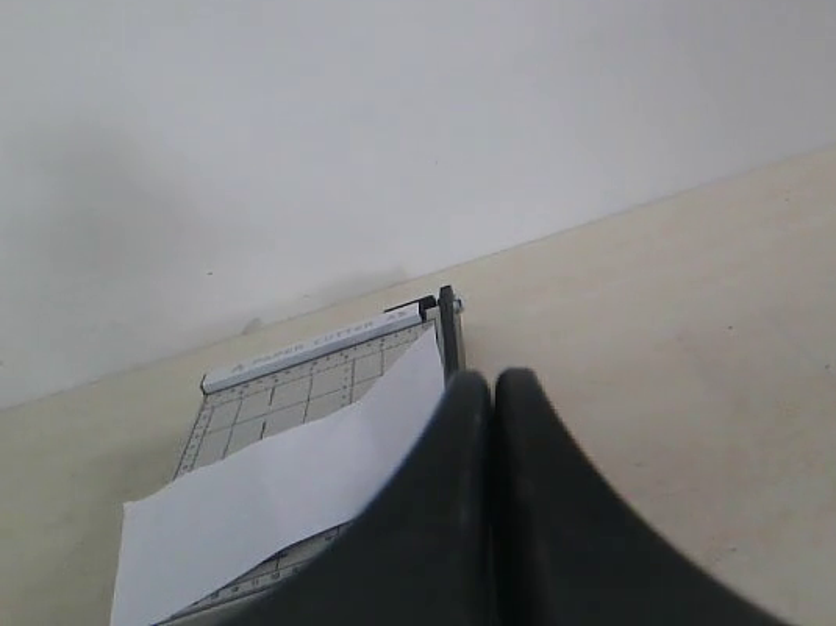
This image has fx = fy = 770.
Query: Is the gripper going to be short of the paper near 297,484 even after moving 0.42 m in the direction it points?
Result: nope
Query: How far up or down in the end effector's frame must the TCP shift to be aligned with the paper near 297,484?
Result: 0.211 m down
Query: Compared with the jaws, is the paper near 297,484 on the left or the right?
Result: left
